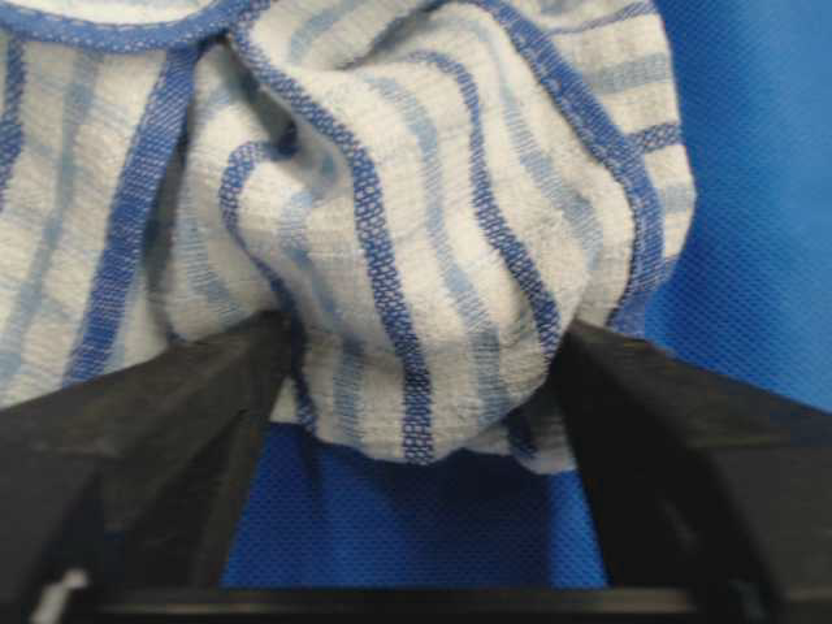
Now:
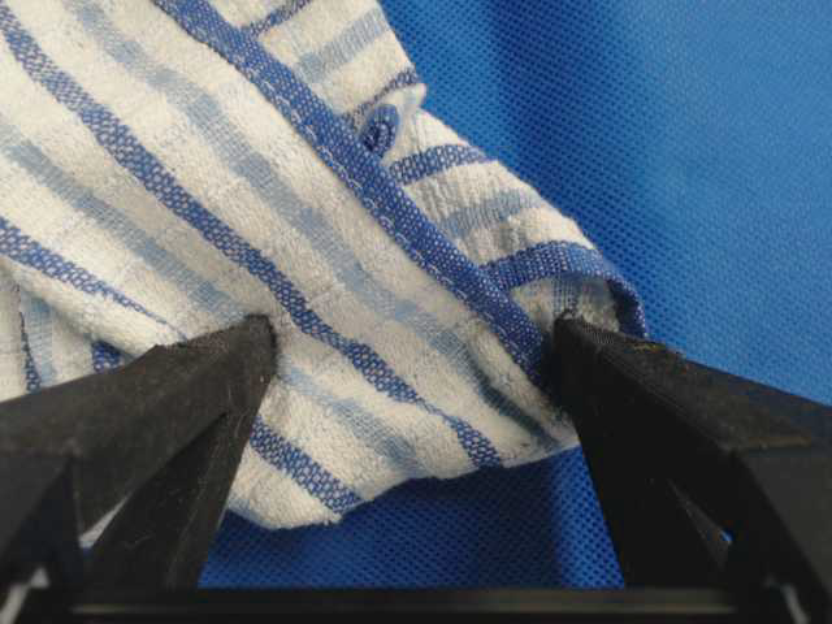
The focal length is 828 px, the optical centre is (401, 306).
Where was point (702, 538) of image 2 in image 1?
on the gripper
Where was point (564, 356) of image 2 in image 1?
on the gripper
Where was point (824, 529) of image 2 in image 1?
on the gripper
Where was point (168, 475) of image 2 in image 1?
on the gripper
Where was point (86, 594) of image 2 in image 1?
on the gripper
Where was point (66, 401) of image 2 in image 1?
on the gripper
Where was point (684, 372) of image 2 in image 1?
on the gripper
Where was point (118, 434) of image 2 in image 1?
on the gripper
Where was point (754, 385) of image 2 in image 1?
on the gripper
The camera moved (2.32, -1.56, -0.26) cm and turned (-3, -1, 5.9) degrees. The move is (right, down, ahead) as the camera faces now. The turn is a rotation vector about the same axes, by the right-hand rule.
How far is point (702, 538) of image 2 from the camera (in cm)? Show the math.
Same point in image 1: it moves with the camera, so can't triangulate
Depth ~ 12.0 cm
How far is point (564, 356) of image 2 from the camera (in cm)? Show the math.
Same point in image 1: it moves with the camera, so can't triangulate
Depth ~ 15.7 cm
